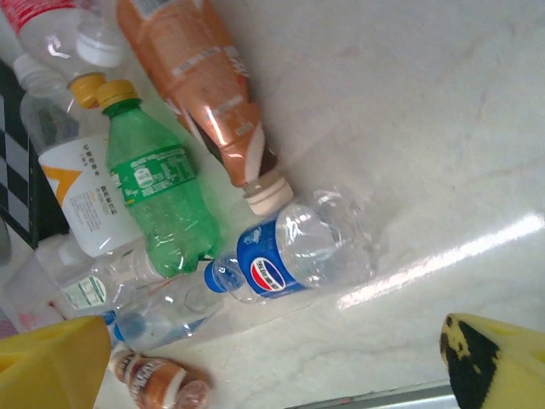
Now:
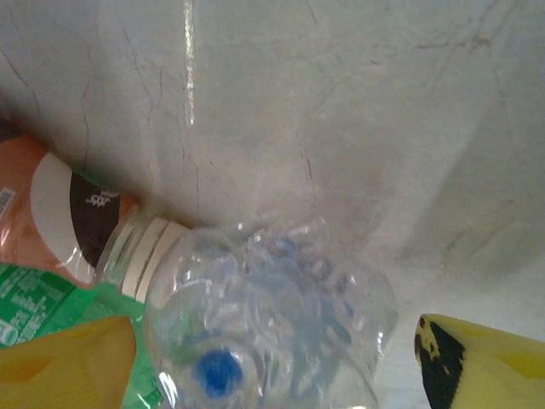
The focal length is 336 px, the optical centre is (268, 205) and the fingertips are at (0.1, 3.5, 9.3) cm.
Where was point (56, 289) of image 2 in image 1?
[182, 174]
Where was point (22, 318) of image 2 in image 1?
[160, 177]
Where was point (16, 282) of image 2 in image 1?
[167, 157]
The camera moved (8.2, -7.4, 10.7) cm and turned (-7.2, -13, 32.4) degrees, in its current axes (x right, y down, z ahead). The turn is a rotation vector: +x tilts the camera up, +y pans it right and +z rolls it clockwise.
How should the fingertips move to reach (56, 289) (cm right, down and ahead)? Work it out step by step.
In image 1: (182, 174)
Lens distortion: small
With the camera's turn undone = (182, 174) rotated by (7.2, 13, -32.4) degrees = (241, 164)
Disparity in x = 241 - 56 = 185 px
Pixels from centre = 241 - 268 = -27 px
Depth = (focal length * move right - pixels from centre * move ahead) / disparity = (336 * 8.2 - (-27) * 10.7) / 185 = (2755.2 - (-288.9)) / 185 = 3044.1 / 185 = 16.5 cm
Right of the camera = (x - centre x) * depth / focal length = (56 - 268) * 16.5 / 336 = -10.4 cm
Down from the camera = (y - centre y) * depth / focal length = (289 - 205) * 16.5 / 336 = 4.1 cm
From the fingertips = (right, down, depth) - fingertips = (-10.4, 4.1, 16.5) - (0.1, 3.5, 9.3) = (-10.5, 0.6, 7.2) cm
Is that point where the fingertips would close? no
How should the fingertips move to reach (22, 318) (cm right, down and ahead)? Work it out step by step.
In image 1: (160, 177)
Lens distortion: small
With the camera's turn undone = (160, 177) rotated by (7.2, 13, -32.4) degrees = (226, 178)
Disparity in x = 226 - 22 = 204 px
Pixels from centre = 226 - 268 = -42 px
Depth = (focal length * move right - pixels from centre * move ahead) / disparity = (336 * 8.2 - (-42) * 10.7) / 204 = (2755.2 - (-449.4)) / 204 = 3204.6 / 204 = 15.7 cm
Right of the camera ≈ -11.7 cm
Down from the camera ≈ 5.3 cm
From the fingertips = (right, down, depth) - fingertips = (-11.7, 5.3, 15.7) - (0.1, 3.5, 9.3) = (-11.8, 1.8, 6.4) cm
Is that point where the fingertips would close? no
